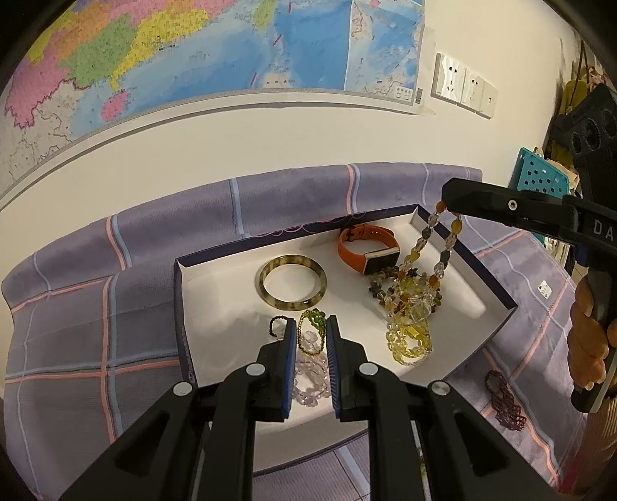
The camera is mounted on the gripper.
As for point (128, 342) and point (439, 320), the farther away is point (439, 320).
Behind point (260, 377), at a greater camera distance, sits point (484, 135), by 318mm.
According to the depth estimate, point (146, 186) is 229mm from the camera.
